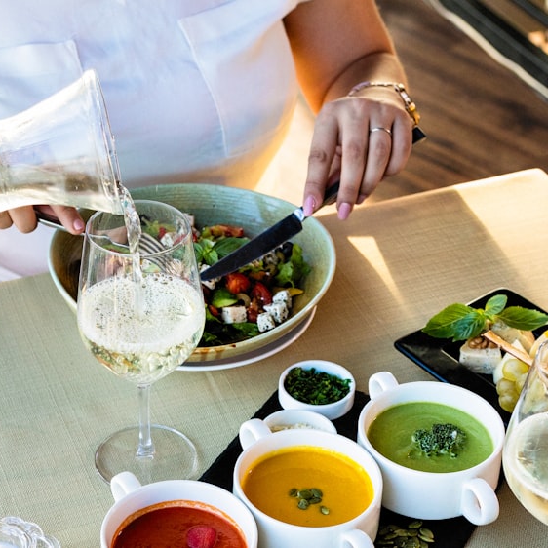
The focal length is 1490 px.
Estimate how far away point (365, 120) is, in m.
1.213
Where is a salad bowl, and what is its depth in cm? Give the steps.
Location: (215, 215)
Edge pixels: (53, 236), (335, 263)
Apparent size = √((335 - 53)² + (263 - 236)²) = 283 px
Real size ≈ 22.3 cm
Depth = focal length × real size / apparent size = 1490 × 22.3 / 283 = 117.4 cm
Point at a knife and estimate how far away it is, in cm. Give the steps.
Location: (277, 233)
Edge pixels: (203, 280), (423, 132)
Apparent size = √((423 - 203)² + (280 - 132)²) = 265 px
Real size ≈ 20.0 cm
Depth = focal length × real size / apparent size = 1490 × 20.0 / 265 = 112.5 cm
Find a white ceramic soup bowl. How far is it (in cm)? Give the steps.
Location: (435, 485)
Edge pixels: (380, 371), (482, 524)
Apparent size = √((482 - 380)² + (524 - 371)²) = 184 px
Real size ≈ 11.2 cm
Depth = focal length × real size / apparent size = 1490 × 11.2 / 184 = 90.7 cm
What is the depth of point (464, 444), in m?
0.936
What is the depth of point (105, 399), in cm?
106.2
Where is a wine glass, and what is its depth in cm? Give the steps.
Location: (142, 325)
Edge pixels: (137, 200), (146, 483)
Apparent size = √((146 - 137)² + (483 - 200)²) = 283 px
Real size ≈ 18.0 cm
Depth = focal length × real size / apparent size = 1490 × 18.0 / 283 = 94.8 cm
